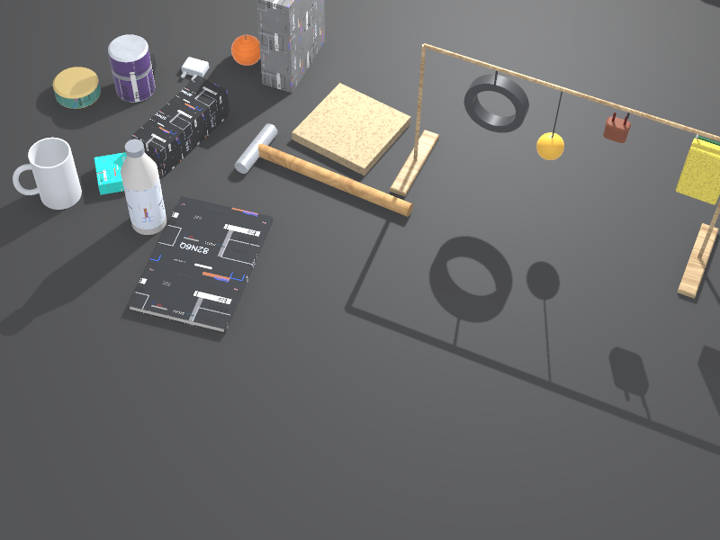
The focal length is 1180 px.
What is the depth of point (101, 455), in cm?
178.0
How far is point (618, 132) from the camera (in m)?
1.864
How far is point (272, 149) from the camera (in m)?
2.132
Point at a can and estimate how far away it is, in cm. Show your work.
Pixel: (76, 87)
Edge pixels: (54, 92), (98, 83)
Size in the image = √((98 − 54)² + (92 − 83)²) = 45 px
Real size ≈ 8.3 cm
Distance from the camera = focal length × real size / size in the image = 1180 × 8.3 / 45 = 217.6 cm
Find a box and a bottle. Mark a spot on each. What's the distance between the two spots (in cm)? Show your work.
Box: at (184, 123), depth ≈ 211.2 cm
Bottle: at (142, 190), depth ≈ 194.8 cm
Gap across the image ≈ 13.8 cm
Depth gap = 211.2 − 194.8 = 16.4 cm
Total distance = √(gap across the image² + depth gap²) = √(13.8² + 16.4²) = 21.4 cm
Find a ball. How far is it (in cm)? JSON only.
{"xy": [550, 146], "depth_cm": 194.7}
